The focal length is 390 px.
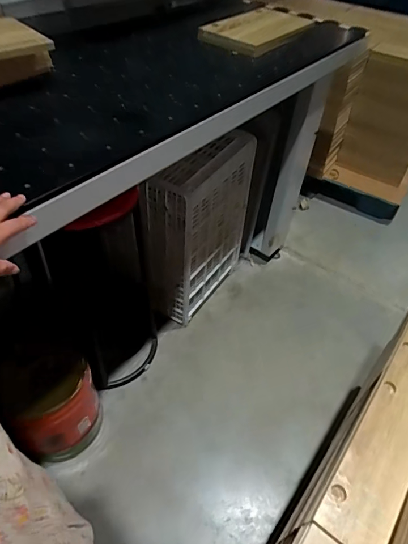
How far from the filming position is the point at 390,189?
215.8 centimetres

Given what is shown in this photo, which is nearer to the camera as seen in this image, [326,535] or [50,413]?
[326,535]

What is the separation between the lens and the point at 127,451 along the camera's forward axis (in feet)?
4.098

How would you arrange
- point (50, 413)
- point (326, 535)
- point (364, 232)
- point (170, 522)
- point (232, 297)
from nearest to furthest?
point (326, 535), point (50, 413), point (170, 522), point (232, 297), point (364, 232)

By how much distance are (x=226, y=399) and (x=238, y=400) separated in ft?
0.135

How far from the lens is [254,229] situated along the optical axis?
180.6 centimetres

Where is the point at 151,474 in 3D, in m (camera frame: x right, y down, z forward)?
(-0.162, 0.627, 1.215)

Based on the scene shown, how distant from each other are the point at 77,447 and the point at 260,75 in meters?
1.160

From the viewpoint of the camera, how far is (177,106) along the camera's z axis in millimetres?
880

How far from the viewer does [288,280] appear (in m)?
1.796

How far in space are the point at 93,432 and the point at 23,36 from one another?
1.077 metres

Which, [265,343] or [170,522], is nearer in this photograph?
[170,522]

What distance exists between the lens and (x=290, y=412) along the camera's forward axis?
1353mm

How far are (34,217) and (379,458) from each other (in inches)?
27.50

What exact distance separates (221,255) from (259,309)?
0.296 metres

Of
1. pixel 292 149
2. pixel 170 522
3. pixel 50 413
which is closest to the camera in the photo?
pixel 50 413

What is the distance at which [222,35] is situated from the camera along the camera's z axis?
1.248 metres

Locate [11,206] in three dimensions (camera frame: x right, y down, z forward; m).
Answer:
(-0.277, -0.094, 0.566)

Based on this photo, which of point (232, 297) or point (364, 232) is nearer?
point (232, 297)

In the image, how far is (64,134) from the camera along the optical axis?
0.782 metres

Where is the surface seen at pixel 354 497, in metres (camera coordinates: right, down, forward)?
(0.244, 0.367, 0.638)

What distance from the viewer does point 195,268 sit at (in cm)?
141.0

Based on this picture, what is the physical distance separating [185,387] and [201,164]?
0.784 m
